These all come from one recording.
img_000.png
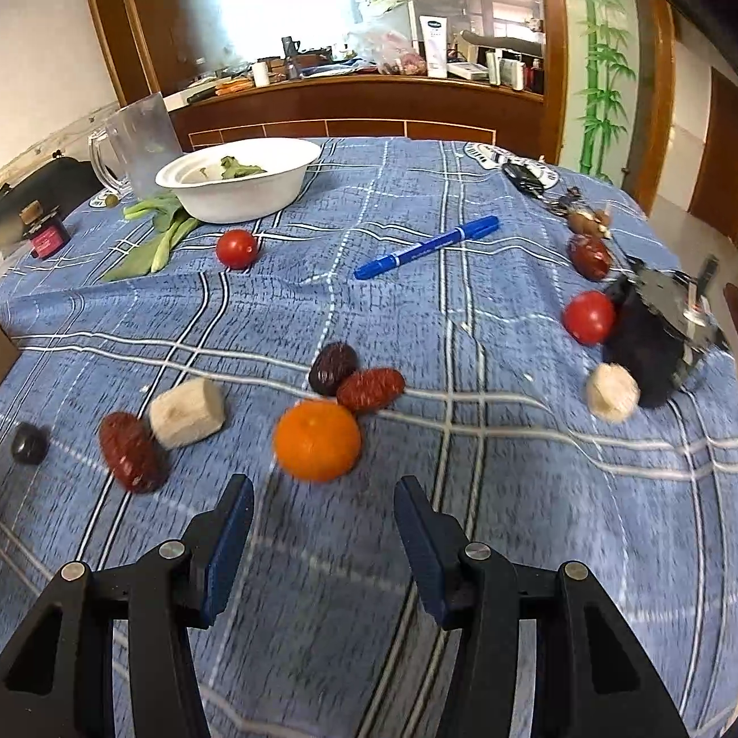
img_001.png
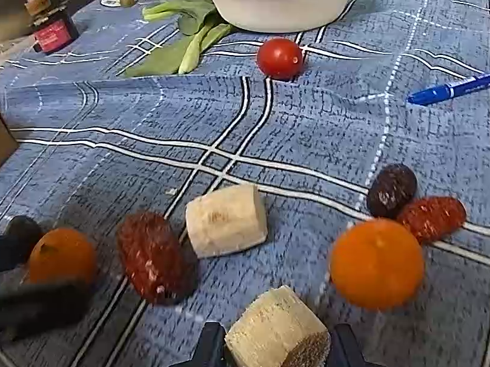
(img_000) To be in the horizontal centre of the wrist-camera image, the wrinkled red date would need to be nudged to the right.
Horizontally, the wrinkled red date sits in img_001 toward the left.
